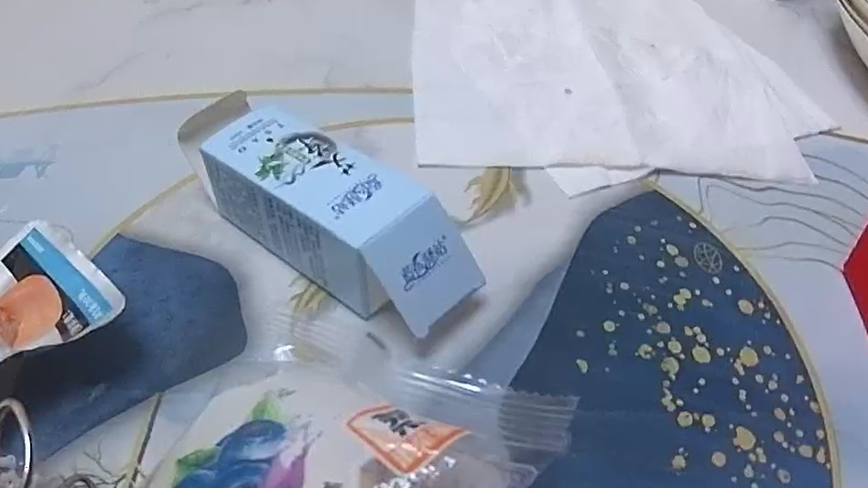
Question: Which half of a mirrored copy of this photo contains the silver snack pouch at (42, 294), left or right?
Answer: right

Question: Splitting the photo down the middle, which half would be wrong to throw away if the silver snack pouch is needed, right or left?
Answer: left

